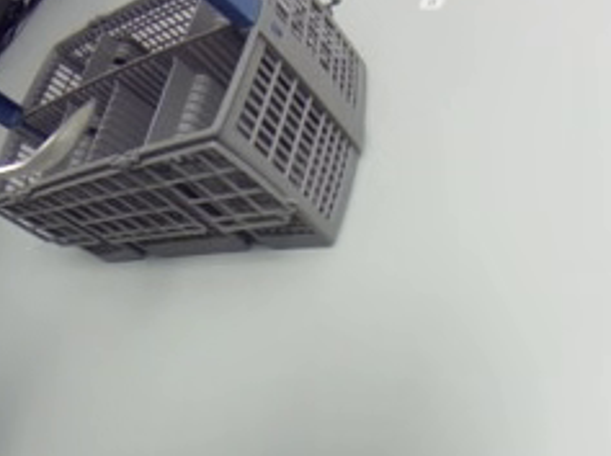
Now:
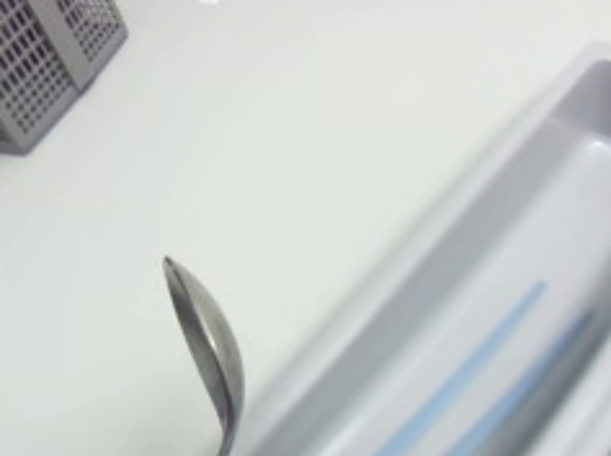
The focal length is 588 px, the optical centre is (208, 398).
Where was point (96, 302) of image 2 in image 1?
[539, 418]
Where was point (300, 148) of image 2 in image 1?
out of view
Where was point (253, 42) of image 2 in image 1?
[528, 48]
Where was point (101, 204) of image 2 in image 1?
[482, 292]
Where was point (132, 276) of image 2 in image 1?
[569, 377]
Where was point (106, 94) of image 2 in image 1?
[394, 146]
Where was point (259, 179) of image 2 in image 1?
out of view
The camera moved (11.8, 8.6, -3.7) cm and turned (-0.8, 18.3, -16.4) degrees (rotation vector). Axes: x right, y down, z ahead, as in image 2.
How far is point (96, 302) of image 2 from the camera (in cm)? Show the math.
Match in image 1: (539, 418)
Lens distortion: too large to triangulate
Depth by eye: about 30.2 cm
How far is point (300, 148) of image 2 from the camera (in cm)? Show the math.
Match in image 1: out of view, so can't triangulate
Depth by eye: about 30.4 cm
